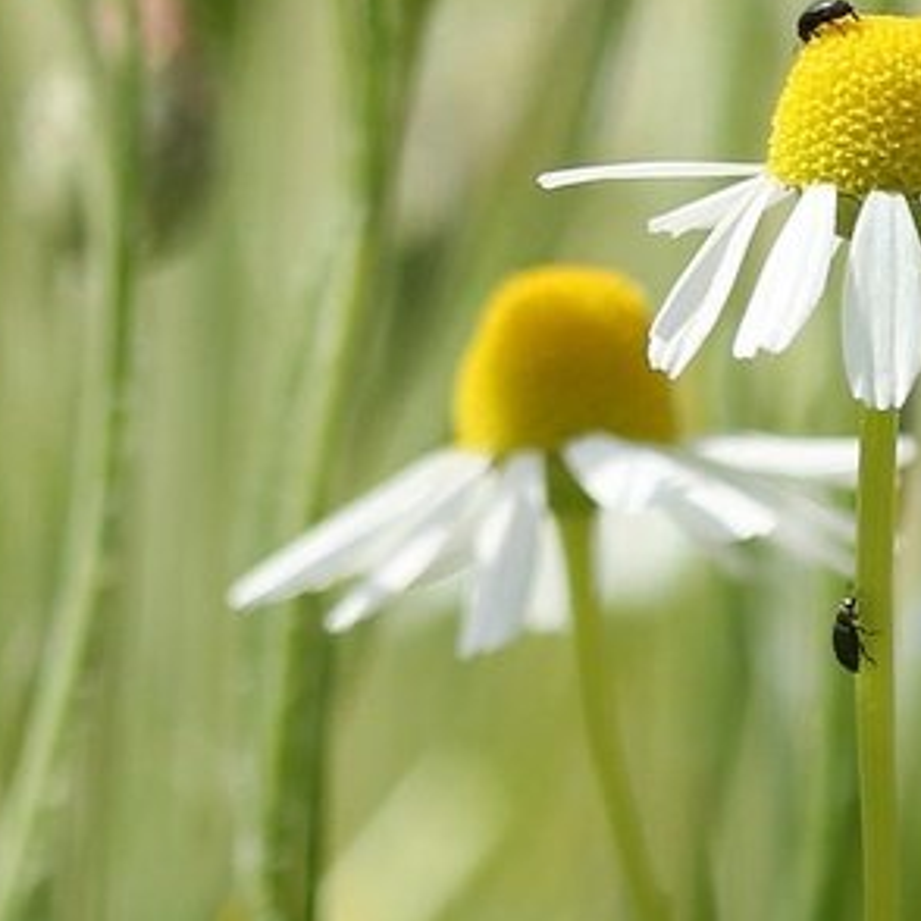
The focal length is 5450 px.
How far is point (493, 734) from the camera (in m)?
0.313
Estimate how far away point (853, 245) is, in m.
0.183
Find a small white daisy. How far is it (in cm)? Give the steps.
Pixel: (584, 427)
Edges: (233, 590), (853, 446)
Size in the image = √((853 − 233)² + (590 − 446)²) = 637 px
Actual size ≈ 2.4 cm
Distance = focal length × actual size / size in the image = 5450 × 2.4 / 637 = 20.5 cm
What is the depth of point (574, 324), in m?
0.202
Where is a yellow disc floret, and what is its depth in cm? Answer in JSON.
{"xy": [891, 108], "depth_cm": 18.4}
